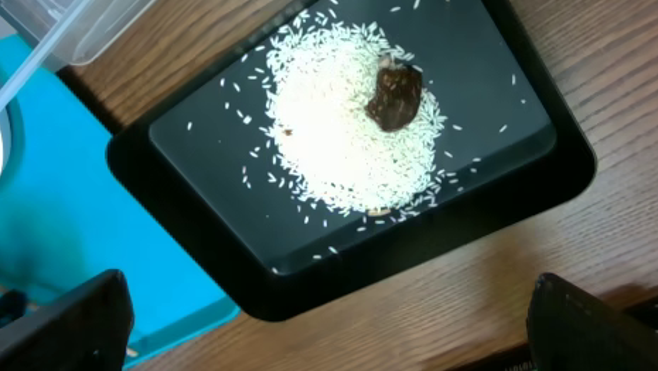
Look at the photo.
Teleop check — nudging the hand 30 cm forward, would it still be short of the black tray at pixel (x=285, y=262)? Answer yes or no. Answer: no
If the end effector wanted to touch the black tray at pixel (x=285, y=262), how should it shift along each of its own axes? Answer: It's 3.7 cm to the left, 18.9 cm down and 23.0 cm forward in the gripper's frame.
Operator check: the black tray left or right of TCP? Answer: Left, as far as I can tell.
